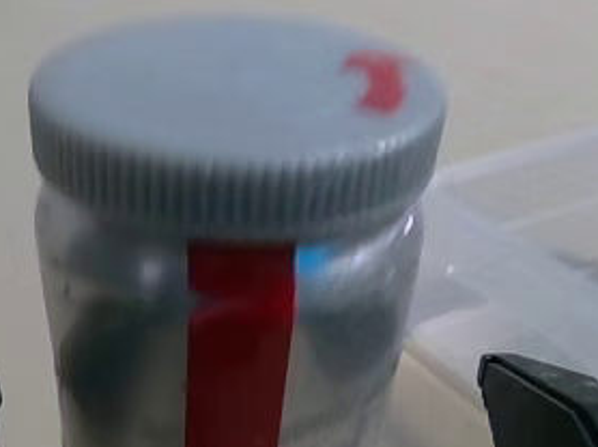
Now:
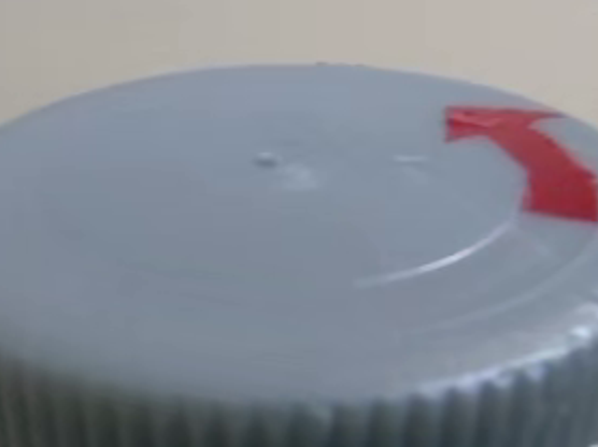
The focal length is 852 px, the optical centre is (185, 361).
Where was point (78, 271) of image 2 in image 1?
[254, 60]
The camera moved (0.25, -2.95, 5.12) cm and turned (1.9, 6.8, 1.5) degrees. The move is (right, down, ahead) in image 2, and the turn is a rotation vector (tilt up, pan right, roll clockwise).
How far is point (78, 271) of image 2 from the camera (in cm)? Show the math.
Match in image 1: (254, 60)
Lens distortion: small
Corrected for the turn = (254, 60) rotated by (-1.9, -6.8, -1.5) degrees = (145, 92)
Shift in y = 92 - 271 = -179 px
Pixels from centre = 92 - 361 = -269 px
Depth = (focal length * move down - pixels from centre * move ahead) / shift = (852 * (-2.95) - (-269) * 5.12) / (-179) = (-2513.4 - (-1377.28)) / (-179) = -1136.12 / (-179) = 6.3 cm
